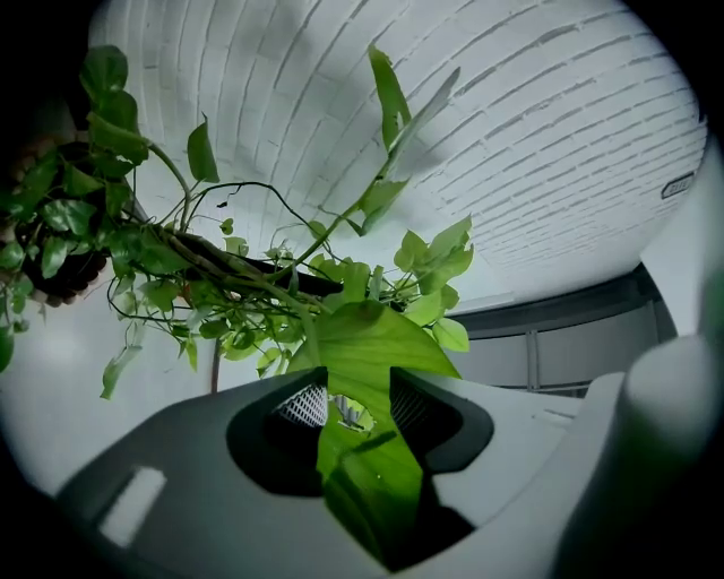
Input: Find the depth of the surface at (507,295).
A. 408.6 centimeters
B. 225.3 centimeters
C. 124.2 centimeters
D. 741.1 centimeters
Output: C
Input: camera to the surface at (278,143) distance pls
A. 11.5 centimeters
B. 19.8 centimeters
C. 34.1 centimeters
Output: C
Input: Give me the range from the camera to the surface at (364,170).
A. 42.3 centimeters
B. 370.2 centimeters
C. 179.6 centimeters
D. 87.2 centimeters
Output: A
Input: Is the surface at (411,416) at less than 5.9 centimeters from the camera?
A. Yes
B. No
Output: B
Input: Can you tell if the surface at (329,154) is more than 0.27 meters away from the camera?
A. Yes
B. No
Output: A
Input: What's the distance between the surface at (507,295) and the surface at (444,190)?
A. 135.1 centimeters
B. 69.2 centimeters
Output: A
